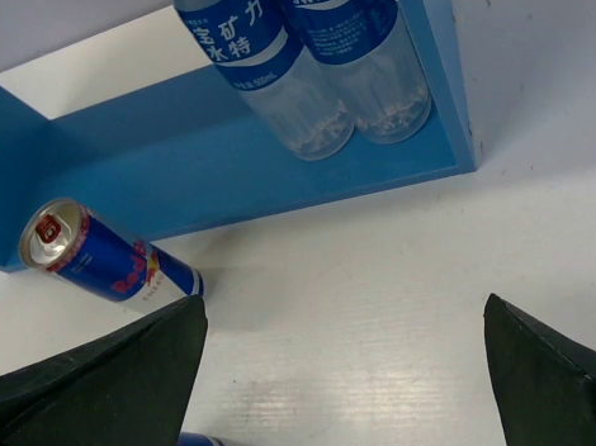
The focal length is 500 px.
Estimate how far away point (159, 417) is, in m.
0.117
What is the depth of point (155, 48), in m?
0.606
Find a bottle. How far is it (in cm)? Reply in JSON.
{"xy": [225, 3], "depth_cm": 28.9}
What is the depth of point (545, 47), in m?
0.401
